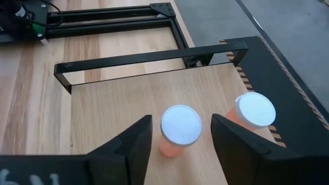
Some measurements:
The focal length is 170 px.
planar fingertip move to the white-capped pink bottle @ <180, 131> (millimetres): left 2; down 1
